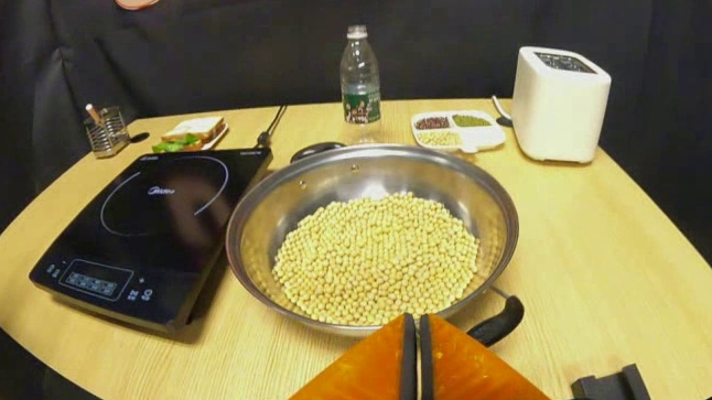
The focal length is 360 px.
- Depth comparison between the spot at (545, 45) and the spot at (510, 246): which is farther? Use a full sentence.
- Looking at the spot at (545, 45) and the spot at (510, 246), the one further back is the spot at (545, 45).
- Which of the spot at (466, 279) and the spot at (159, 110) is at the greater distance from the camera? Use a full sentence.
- Between the spot at (466, 279) and the spot at (159, 110), the object deeper in the scene is the spot at (159, 110).
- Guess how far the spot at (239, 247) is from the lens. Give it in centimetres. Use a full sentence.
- Looking through the camera, the spot at (239, 247) is about 29.6 centimetres away.
